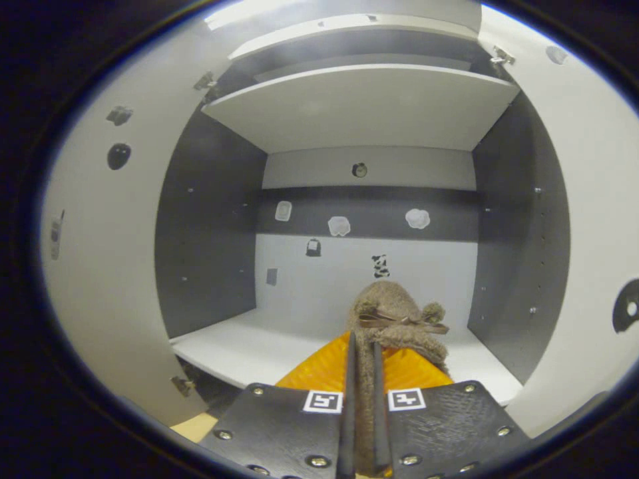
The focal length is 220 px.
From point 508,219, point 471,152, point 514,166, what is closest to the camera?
point 514,166

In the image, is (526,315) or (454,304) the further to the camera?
(454,304)

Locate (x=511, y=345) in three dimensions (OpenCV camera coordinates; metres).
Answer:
(0.249, 0.167, 0.164)

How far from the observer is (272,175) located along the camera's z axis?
1.632 feet

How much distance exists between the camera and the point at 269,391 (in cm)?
6.2

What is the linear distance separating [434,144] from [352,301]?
1.372 feet

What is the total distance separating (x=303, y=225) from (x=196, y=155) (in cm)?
28.0

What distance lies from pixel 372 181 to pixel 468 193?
0.207 m

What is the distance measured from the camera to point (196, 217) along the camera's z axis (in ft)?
1.075

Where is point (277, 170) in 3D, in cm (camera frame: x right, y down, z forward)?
(-10.7, -18.9, 49.4)

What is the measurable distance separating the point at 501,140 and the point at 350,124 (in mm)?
272

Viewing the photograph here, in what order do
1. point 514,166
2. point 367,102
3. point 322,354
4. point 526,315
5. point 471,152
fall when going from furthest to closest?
point 471,152 → point 367,102 → point 514,166 → point 526,315 → point 322,354

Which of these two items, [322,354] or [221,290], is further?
[221,290]

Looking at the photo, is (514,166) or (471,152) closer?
(514,166)

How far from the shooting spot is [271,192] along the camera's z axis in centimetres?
49.3

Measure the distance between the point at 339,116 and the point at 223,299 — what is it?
448 millimetres

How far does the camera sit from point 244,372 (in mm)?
225

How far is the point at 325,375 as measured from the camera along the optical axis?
82 mm

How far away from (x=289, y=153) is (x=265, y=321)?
0.444 meters

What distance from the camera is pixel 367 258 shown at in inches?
16.27

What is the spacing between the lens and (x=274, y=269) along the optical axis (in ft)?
1.579

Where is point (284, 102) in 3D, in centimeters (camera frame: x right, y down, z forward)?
(-7.2, -25.5, 28.5)

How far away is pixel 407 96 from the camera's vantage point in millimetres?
229
